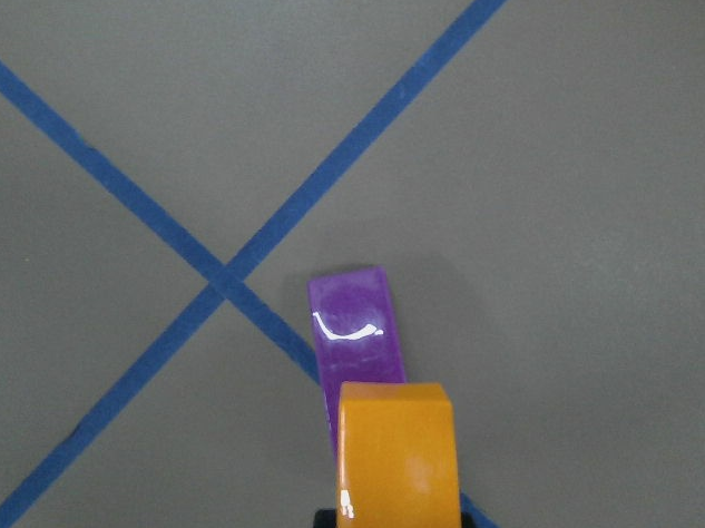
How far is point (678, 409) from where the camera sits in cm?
22.0

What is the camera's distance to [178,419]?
22.2 cm

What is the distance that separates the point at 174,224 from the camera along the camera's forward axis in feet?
0.717

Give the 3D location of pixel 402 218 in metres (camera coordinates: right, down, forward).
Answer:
(0.021, -0.019, 0.218)

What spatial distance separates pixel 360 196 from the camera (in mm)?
217

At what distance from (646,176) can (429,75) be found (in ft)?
0.330

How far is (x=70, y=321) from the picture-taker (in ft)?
0.723

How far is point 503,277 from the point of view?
0.218 meters

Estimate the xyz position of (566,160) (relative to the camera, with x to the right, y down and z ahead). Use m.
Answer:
(0.090, -0.043, 0.216)

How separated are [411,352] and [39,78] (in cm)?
19.6

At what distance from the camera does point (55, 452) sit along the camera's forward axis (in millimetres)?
223

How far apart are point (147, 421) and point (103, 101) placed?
137mm

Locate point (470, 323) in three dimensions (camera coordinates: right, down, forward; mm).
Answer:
(50, 25, 219)

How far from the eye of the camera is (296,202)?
21.8 cm

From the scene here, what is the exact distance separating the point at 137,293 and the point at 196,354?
1.43 inches

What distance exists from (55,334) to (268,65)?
147 millimetres

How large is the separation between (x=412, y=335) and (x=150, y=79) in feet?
0.507

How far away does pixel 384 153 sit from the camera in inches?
8.53
